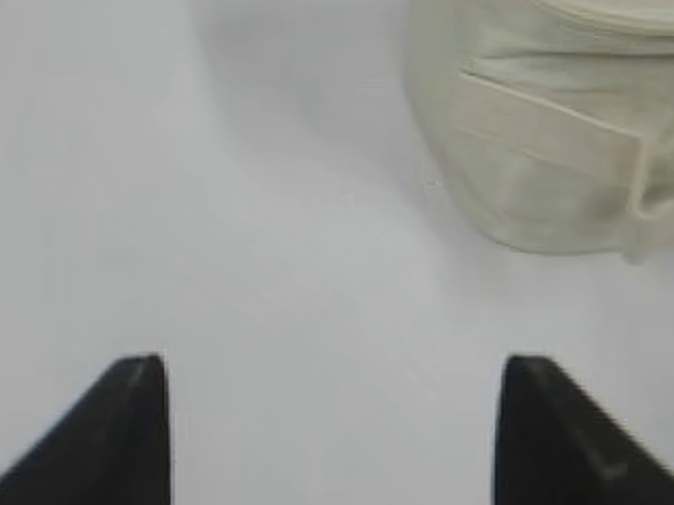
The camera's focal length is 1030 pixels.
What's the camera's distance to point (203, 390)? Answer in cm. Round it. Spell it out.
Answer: forty-one centimetres
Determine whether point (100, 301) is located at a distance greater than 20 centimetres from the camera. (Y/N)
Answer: Y
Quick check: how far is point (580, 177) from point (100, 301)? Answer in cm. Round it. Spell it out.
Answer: twenty centimetres
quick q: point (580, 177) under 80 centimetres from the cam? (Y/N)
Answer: Y
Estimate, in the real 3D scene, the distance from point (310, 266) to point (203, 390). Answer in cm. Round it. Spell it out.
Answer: seven centimetres
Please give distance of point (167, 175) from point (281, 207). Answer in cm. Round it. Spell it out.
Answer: six centimetres
